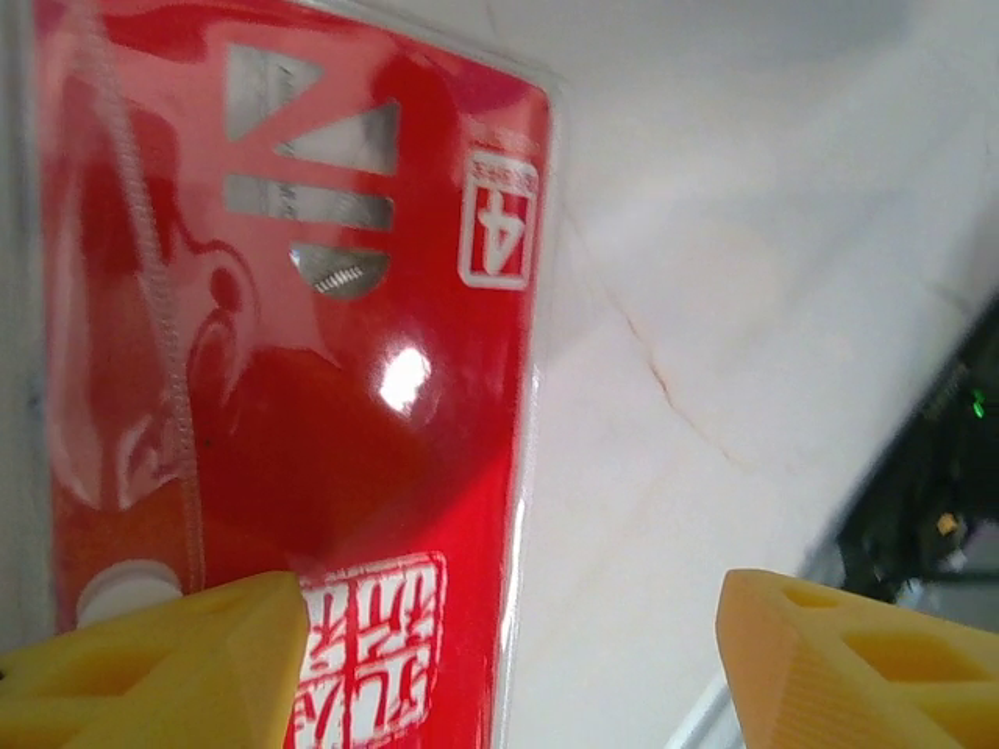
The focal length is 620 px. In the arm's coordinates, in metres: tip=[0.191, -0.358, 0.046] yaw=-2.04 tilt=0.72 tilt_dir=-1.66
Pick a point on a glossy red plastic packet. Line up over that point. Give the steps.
Glossy red plastic packet: pixel (298, 345)
Where the gripper would land: (424, 544)
Offset right in the image ≈ -0.021 m
Offset up in the image ≈ 0.039 m
Image right, in the arm's axes = (cos(yaw), sin(yaw)) = (cos(-2.04), sin(-2.04)) = (-0.452, -0.892)
Image up, in the arm's axes = (-sin(yaw), cos(yaw)) = (0.892, -0.452)
Move = offset right * image right + offset up * image up = -0.021 * (-0.452, -0.892) + 0.039 * (0.892, -0.452) = (0.044, 0.001) m
New position = tip + move = (0.191, -0.358) + (0.044, 0.001) = (0.235, -0.357) m
Distance to move = sqrt(0.044^2 + 0.001^2) = 0.044 m
Already lined up (within 0.02 m)? 0.044 >= 0.02, so no
